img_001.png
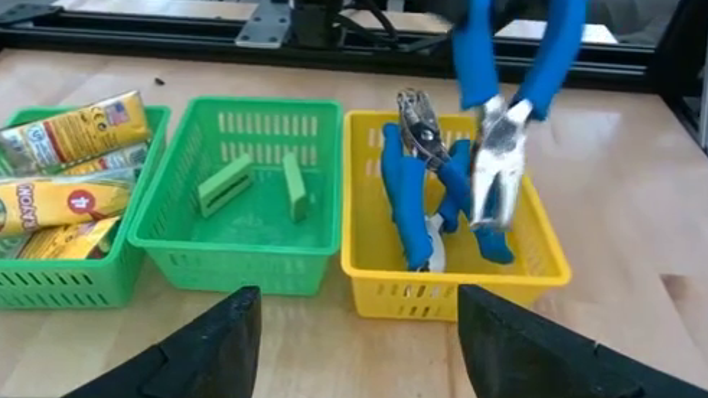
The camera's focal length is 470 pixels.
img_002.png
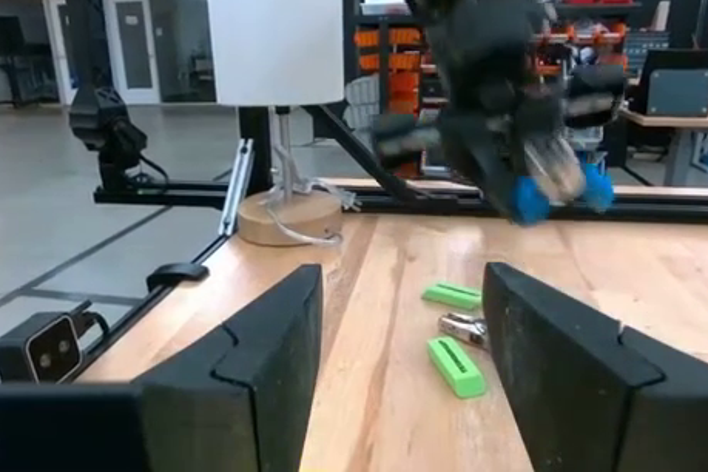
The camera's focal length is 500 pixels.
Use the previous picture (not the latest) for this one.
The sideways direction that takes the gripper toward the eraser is left.
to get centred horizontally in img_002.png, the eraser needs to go left.
